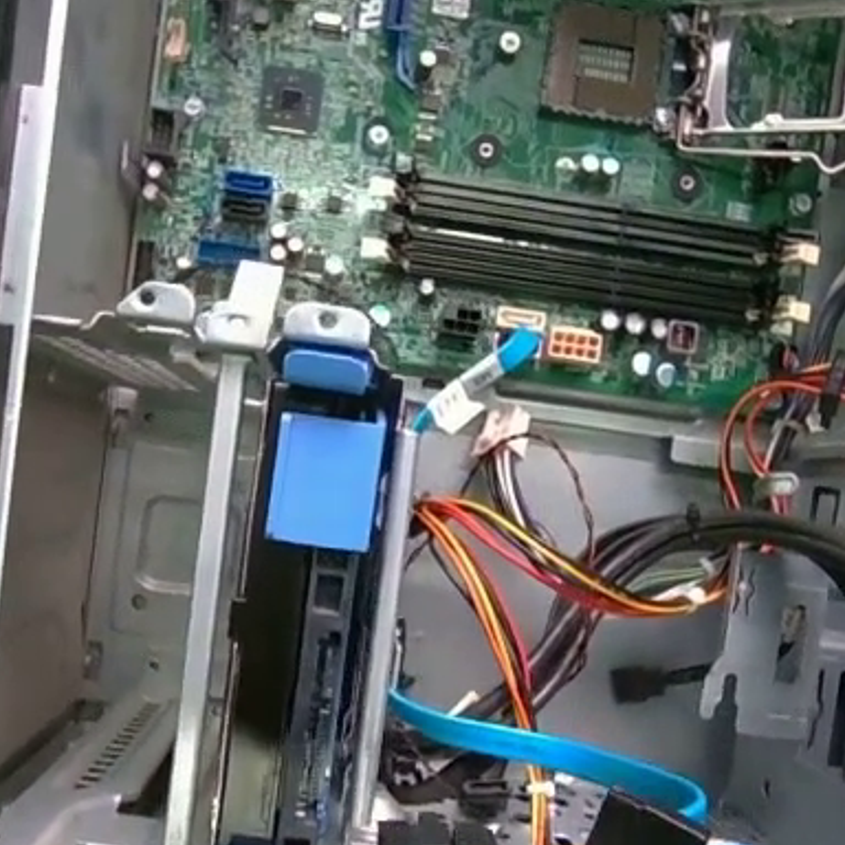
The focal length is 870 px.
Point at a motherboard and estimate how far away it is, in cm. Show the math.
Position in the image: (454, 159)
Opposite edges: (141, 164), (816, 204)
Size in pixels = √((816 - 141)² + (204 - 164)²) = 676 px
Actual size ≈ 24.4 cm
Depth = focal length × actual size / size in pixels = 870 × 24.4 / 676 = 31.4 cm
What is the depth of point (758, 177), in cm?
31.8
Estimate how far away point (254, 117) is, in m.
0.306
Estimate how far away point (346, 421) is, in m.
0.176
